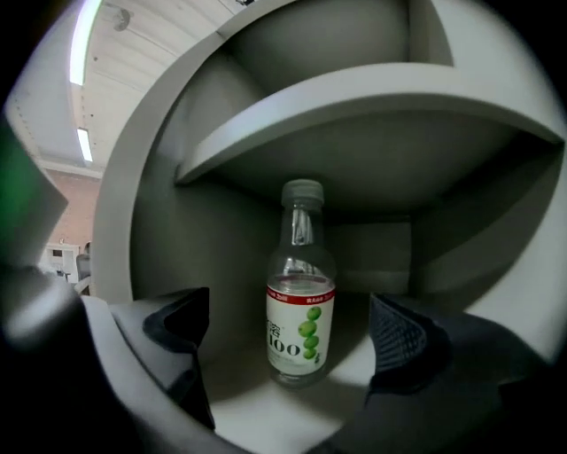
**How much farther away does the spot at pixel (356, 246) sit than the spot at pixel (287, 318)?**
224 mm

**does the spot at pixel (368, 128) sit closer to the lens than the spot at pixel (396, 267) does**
yes

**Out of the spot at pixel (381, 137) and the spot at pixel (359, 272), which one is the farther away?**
the spot at pixel (359, 272)

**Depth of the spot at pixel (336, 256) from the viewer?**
350 mm

